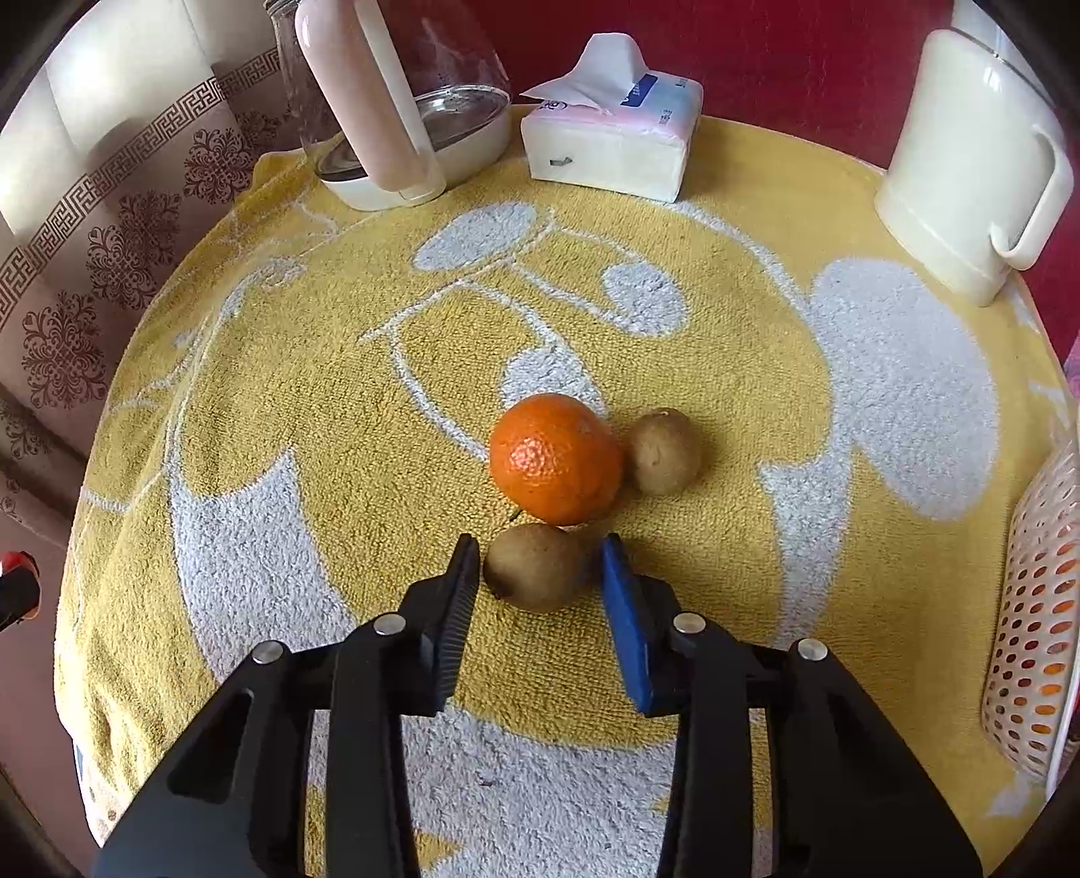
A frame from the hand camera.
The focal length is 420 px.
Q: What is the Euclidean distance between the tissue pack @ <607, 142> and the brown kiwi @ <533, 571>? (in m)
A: The distance is about 0.211 m.
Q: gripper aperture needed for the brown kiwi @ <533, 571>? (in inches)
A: Close to 1.2 in.
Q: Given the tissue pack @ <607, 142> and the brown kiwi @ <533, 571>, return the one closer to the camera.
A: The brown kiwi is closest.
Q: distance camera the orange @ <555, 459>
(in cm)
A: Roughly 10.6 cm from the viewpoint.
